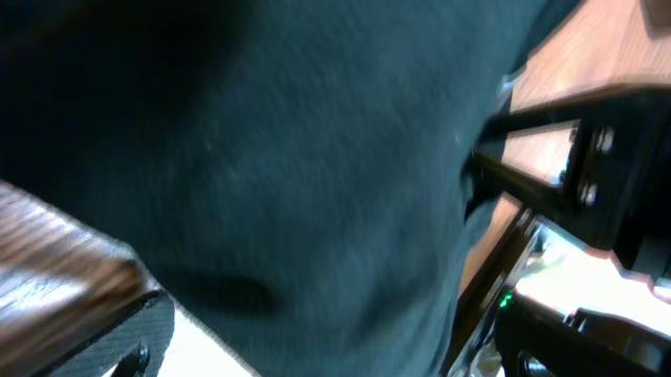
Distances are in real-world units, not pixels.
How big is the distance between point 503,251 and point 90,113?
1.306 ft

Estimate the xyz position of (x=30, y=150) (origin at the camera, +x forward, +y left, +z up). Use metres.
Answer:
(0.068, 0.062, 0.008)

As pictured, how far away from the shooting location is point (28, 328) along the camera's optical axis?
0.080 meters

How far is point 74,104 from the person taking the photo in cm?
7.0

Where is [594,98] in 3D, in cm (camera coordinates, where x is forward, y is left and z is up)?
(12.9, -9.8, 3.5)

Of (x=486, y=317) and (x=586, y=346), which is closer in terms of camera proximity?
(x=586, y=346)

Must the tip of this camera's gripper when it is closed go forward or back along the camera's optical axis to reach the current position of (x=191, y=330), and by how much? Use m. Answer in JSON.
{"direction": "forward", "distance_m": 0.019}

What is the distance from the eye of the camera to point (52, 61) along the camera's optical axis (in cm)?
6.7

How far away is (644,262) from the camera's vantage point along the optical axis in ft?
0.390

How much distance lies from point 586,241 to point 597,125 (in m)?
0.046

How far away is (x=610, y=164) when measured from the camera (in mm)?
128

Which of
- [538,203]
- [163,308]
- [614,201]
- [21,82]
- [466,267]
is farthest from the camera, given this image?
[466,267]

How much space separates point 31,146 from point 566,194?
177mm

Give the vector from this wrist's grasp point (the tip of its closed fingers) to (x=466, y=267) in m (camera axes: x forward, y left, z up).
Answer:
(0.232, -0.125, -0.041)

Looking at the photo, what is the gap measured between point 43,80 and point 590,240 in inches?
7.02

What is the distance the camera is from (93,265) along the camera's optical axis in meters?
0.085

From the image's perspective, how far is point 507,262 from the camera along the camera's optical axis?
37.0 cm

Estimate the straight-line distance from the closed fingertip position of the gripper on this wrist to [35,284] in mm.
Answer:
72

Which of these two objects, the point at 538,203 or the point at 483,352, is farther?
the point at 483,352

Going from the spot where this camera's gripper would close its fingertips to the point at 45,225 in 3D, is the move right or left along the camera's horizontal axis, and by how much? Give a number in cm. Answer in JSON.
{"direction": "left", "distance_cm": 6.5}

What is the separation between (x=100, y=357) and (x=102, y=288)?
0.089 ft

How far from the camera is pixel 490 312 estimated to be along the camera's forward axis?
1.127ft

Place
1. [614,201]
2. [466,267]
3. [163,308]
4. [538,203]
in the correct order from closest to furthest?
[163,308], [614,201], [538,203], [466,267]

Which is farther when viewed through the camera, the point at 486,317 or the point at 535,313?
the point at 486,317

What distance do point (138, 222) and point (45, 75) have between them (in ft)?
0.119

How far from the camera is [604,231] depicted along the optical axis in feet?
0.430

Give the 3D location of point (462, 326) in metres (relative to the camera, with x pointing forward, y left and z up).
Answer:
(0.329, -0.122, -0.133)
